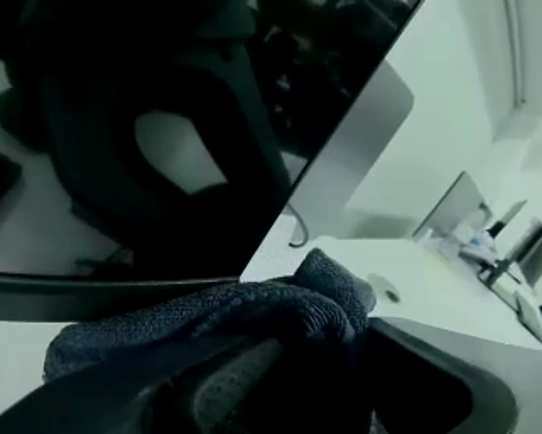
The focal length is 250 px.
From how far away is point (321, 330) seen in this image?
0.084 meters

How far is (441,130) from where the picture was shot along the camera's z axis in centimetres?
87.8

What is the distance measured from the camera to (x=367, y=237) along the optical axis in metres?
1.136

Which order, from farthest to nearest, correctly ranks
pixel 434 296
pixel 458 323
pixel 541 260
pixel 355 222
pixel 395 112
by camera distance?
pixel 355 222 → pixel 541 260 → pixel 434 296 → pixel 458 323 → pixel 395 112

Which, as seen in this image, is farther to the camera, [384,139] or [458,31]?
[458,31]

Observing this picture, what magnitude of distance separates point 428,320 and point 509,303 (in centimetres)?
64.1

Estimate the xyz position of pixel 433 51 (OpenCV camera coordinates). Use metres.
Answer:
(0.475, -0.504, 0.576)

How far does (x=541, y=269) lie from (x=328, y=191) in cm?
75.9

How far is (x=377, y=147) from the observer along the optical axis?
0.285 metres

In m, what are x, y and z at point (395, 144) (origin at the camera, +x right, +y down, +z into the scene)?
(0.425, -0.249, 0.781)

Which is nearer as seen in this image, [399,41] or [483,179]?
[399,41]

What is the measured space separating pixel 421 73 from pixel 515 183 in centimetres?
216.5

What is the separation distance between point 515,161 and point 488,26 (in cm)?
113.5

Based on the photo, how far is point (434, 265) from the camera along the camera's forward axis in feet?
1.992

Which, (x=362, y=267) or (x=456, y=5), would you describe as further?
(x=456, y=5)

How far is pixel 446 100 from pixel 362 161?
81.3cm

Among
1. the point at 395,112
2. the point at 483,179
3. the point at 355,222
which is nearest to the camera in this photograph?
the point at 395,112

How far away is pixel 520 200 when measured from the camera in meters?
1.693

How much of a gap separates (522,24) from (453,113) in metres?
0.584

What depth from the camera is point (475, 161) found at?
4.369 ft

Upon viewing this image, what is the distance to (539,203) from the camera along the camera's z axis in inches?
62.00

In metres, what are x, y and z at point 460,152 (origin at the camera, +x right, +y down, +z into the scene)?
(1.012, -0.340, 1.110)

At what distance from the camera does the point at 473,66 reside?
70.5 centimetres
